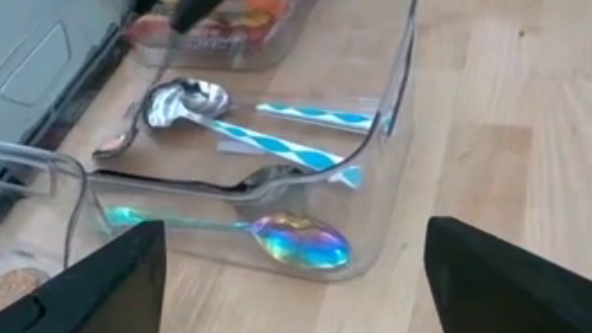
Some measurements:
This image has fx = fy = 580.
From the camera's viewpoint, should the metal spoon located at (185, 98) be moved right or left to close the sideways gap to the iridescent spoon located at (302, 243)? Right
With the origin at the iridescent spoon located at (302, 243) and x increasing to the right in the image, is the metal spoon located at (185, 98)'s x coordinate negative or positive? Negative
